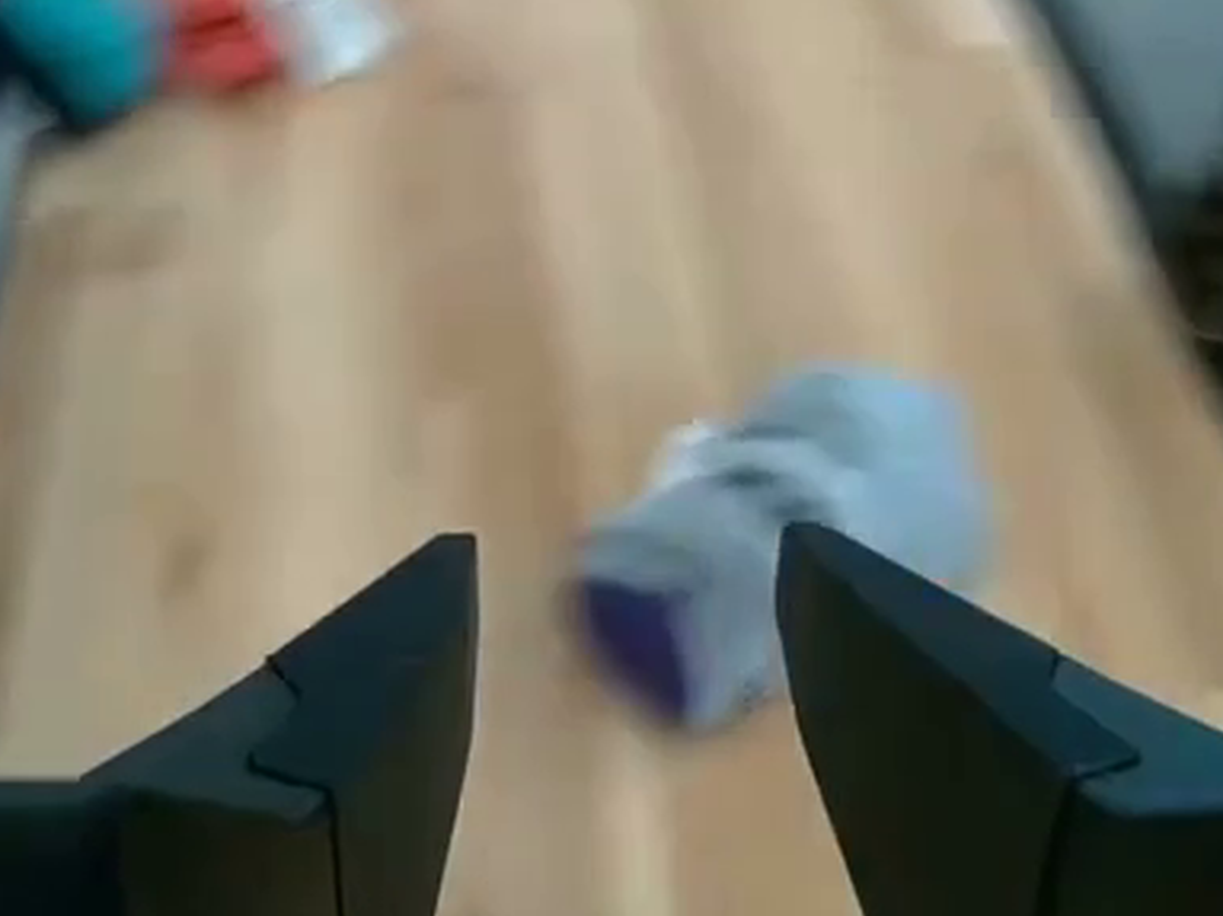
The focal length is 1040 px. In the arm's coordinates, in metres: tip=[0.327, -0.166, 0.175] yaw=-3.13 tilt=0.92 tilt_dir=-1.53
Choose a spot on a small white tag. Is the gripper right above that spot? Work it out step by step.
Small white tag: pixel (324, 17)
Going straight down, the gripper lands at: (619, 858)
Offset right in the image ≈ -0.104 m
Offset up in the image ≈ 0.293 m
Image right, in the arm's axes = (cos(yaw), sin(yaw)) = (cos(-3.13), sin(-3.13)) = (-1.000, -0.012)
Image up, in the arm's axes = (-sin(yaw), cos(yaw)) = (0.012, -1.000)
Move = offset right × image right + offset up × image up = -0.104 × (-1.000, -0.012) + 0.293 × (0.012, -1.000) = (0.108, -0.292) m
New position = tip + move = (0.327, -0.166) + (0.108, -0.292) = (0.435, -0.458) m
Distance to move = √(0.108² + (-0.292)²) = 0.311 m
Lined up (within 0.02 m)? 0.311 ≥ 0.02, so no
